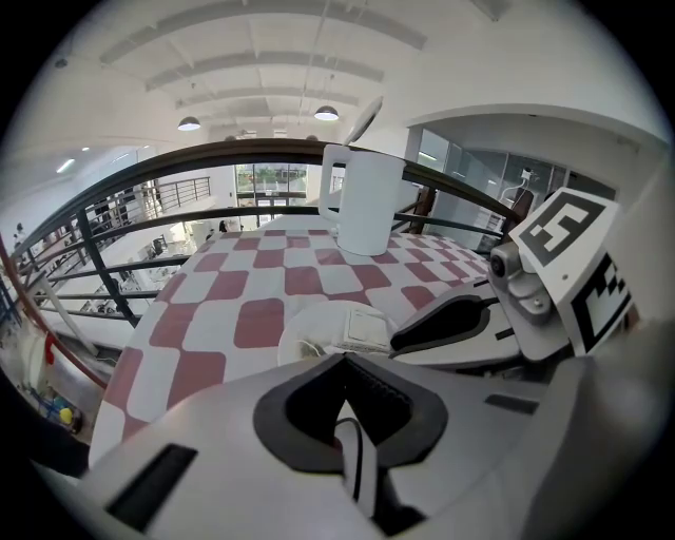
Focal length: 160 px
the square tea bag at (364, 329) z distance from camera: 16 cm.
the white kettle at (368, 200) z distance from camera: 33 cm.
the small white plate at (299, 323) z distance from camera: 19 cm.
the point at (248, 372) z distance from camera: 14 cm.
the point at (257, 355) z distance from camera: 15 cm.
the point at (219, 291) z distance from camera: 23 cm.
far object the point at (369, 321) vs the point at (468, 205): The point at (468, 205).
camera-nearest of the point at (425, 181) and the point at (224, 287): The point at (224, 287).
